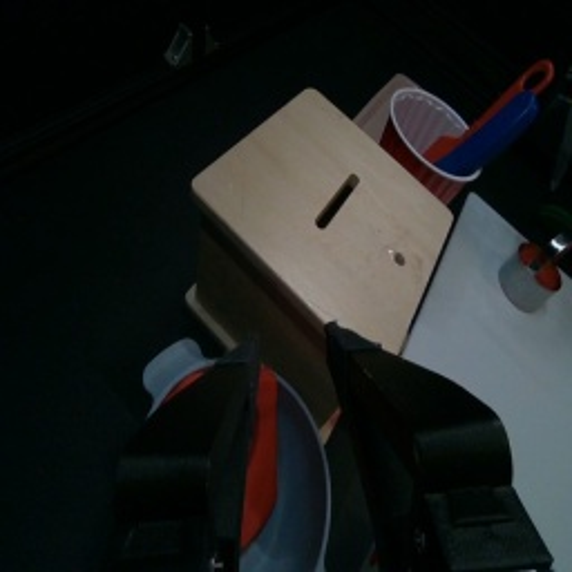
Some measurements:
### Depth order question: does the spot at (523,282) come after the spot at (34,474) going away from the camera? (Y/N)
Y

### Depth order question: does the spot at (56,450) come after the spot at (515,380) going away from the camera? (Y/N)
N

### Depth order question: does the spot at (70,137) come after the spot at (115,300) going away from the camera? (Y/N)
Y

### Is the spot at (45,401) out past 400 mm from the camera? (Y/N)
N

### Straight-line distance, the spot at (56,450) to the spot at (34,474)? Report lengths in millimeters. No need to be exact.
A straight line from the spot at (56,450) to the spot at (34,474) would be 17 mm long.

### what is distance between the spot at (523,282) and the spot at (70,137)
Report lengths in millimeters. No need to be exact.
The spot at (70,137) lies at a distance from the spot at (523,282) of about 531 mm.

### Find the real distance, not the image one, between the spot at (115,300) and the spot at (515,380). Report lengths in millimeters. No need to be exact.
The distance from the spot at (115,300) to the spot at (515,380) is 400 mm.

